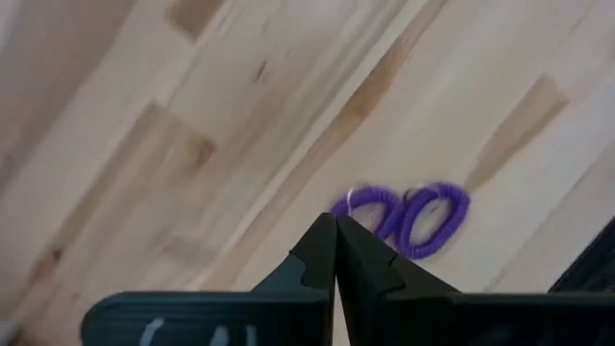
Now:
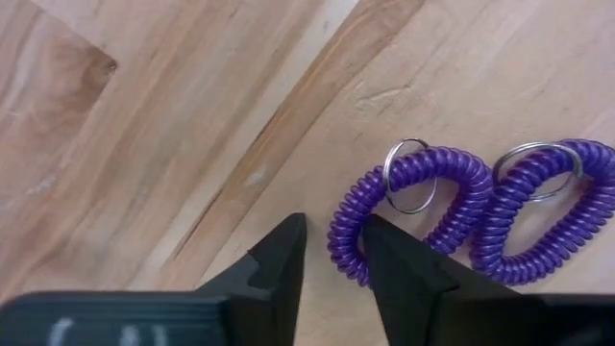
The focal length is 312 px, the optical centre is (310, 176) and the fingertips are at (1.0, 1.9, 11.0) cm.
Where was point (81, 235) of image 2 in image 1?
[187, 234]
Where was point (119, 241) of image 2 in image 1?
[209, 237]
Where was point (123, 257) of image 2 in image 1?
[208, 247]
